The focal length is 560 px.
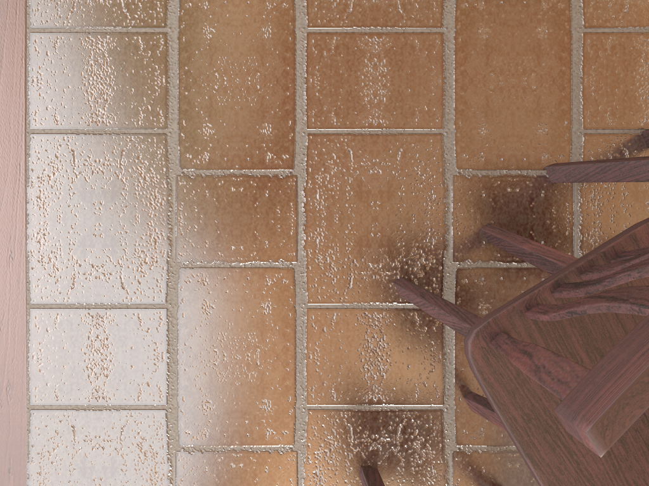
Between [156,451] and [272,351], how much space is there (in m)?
0.45

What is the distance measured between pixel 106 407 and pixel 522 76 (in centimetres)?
157

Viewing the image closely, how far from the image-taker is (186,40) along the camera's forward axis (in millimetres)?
1666

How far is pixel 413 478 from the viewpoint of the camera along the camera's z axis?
1.67 metres

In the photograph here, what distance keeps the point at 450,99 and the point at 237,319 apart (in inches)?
35.8

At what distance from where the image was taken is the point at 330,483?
65.6 inches

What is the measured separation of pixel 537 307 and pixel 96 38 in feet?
4.86

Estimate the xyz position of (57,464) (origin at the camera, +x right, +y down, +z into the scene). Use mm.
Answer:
(-792, 658, 1665)

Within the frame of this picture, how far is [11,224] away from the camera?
1666 mm

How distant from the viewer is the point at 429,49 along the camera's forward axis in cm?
167

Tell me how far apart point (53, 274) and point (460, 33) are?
1402mm

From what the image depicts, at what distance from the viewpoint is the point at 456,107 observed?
5.47 feet

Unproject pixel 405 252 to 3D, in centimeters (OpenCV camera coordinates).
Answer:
(24, 3, 167)

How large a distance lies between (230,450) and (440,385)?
651mm

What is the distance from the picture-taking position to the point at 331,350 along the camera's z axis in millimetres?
1666

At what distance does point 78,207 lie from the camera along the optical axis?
1665 mm

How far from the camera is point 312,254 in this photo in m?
1.67

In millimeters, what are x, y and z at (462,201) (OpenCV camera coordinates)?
(410, -123, 1666)
